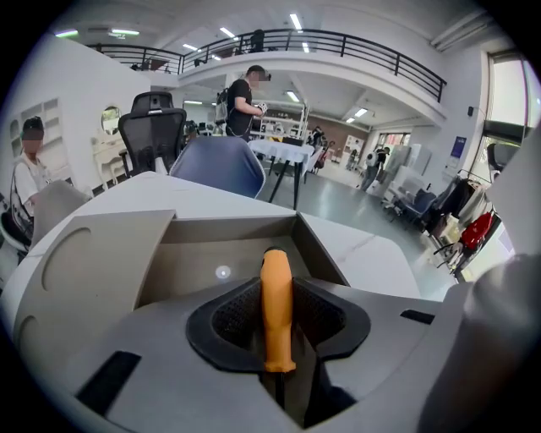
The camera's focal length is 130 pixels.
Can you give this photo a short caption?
Gripper at work in a busy open room
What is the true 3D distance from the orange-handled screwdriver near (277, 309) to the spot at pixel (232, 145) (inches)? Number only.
27.1
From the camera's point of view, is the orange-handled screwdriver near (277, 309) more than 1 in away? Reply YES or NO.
YES
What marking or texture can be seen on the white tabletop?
The white tabletop has faint grey veins, like marble.
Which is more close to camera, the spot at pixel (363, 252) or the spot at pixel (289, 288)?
spot at pixel (289, 288)
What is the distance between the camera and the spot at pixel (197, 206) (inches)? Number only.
7.9
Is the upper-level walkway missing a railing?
No, it has one.
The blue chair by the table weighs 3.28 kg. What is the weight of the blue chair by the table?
3.28 kg
